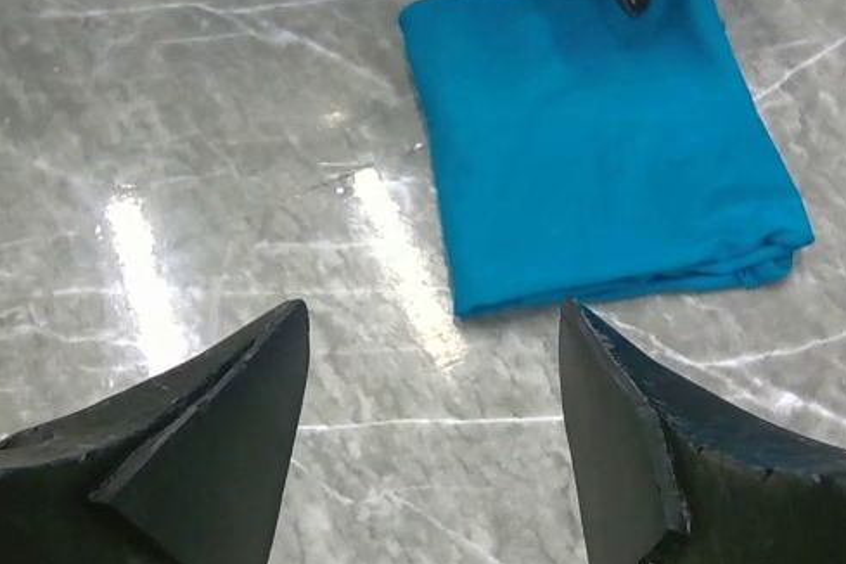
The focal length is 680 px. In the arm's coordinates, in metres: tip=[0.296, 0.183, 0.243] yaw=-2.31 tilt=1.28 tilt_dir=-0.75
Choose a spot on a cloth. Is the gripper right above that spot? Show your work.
Cloth: at (608, 165)
Where the gripper would land: (429, 441)
Gap right in the picture ≈ 0.104 m
Gap up in the picture ≈ 0.160 m
Picture right, in the arm's axes = (cos(yaw), sin(yaw)) = (cos(-2.31), sin(-2.31)) = (-0.674, -0.739)
Picture up, in the arm's axes = (-sin(yaw), cos(yaw)) = (0.739, -0.674)
Move = gap right * picture right + gap up * picture up = 0.104 * (-0.674, -0.739) + 0.160 * (0.739, -0.674) = (0.048, -0.185) m
Goal = tip + move = (0.296, 0.183) + (0.048, -0.185) = (0.344, -0.002) m
Distance to move = sqrt(0.048^2 + (-0.185)^2) = 0.191 m
Lined up (within 0.02 m)? 0.191 >= 0.02, so no
